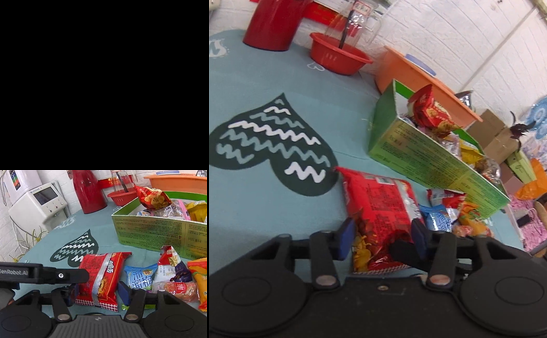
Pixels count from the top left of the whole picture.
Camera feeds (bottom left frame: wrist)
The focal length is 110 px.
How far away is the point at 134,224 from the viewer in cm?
19.3

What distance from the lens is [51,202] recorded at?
2.032 feet

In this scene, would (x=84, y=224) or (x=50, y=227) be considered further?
(x=50, y=227)

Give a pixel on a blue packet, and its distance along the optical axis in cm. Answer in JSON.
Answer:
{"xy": [140, 277], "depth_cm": 14.0}

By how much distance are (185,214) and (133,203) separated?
14.2 cm

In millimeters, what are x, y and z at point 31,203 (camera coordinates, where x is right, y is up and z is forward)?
(-412, 294, 536)

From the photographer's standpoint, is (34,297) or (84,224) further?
(84,224)

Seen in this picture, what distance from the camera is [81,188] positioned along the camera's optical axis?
504 mm

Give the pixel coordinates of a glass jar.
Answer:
(121, 173)

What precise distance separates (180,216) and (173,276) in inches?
3.91

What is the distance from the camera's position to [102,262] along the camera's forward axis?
0.593 ft

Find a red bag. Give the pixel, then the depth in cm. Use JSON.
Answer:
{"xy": [151, 197], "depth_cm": 18.7}

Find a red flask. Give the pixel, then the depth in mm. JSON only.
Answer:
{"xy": [87, 189], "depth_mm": 504}

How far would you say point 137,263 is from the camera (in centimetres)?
19.3

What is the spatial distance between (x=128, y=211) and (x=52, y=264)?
9.13 inches

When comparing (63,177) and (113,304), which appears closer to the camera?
(113,304)

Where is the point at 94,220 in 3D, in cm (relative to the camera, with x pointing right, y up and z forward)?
(-3.3, 13.3, 44.6)

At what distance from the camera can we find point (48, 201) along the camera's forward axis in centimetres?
60.4

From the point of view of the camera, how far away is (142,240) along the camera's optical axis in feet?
0.674

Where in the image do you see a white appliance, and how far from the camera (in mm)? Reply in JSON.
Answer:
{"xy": [35, 202], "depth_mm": 538}

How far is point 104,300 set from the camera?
140 mm

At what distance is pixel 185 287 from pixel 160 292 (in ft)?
0.179
